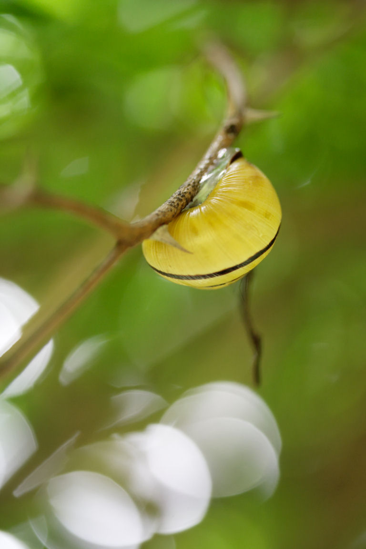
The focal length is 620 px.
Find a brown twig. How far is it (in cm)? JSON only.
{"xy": [249, 326], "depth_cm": 8.2}
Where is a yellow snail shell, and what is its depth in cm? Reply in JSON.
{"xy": [220, 231], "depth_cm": 7.8}
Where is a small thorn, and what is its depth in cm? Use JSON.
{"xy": [167, 238], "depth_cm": 7.4}
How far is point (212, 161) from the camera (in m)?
0.089
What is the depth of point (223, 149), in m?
0.088
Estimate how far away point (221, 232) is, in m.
0.078
